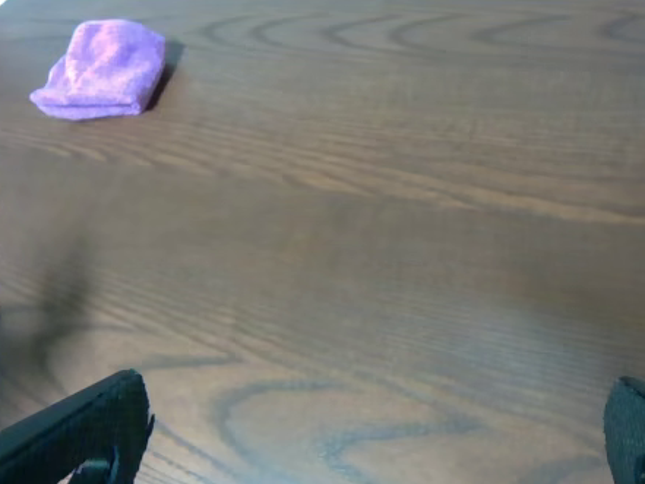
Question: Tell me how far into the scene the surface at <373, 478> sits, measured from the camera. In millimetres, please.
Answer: Approx. 321 millimetres.

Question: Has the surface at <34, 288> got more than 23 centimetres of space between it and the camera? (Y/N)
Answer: Y.

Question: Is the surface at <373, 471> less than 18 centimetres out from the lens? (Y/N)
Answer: N.

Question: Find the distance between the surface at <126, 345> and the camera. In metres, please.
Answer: Approx. 0.443 metres.

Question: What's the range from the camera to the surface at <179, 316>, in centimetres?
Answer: Approx. 44.3 centimetres.

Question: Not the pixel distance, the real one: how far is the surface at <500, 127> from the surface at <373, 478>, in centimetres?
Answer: Approx. 33.4 centimetres.

